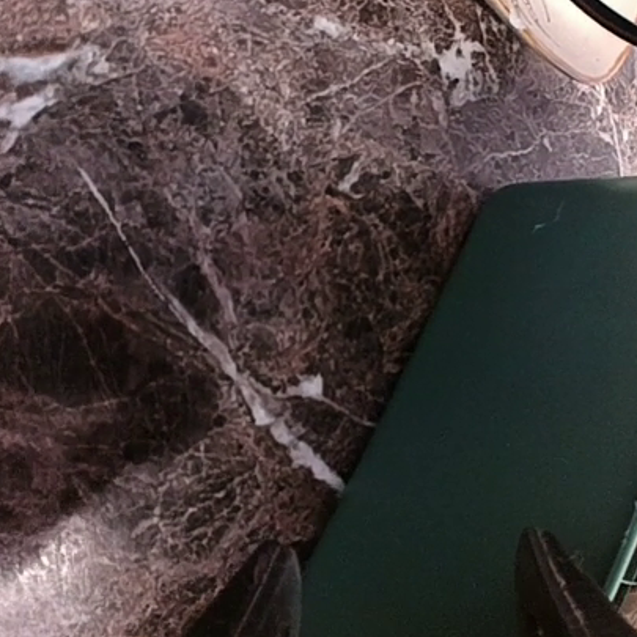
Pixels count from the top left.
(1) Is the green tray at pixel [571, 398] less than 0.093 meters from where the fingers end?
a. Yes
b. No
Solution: a. Yes
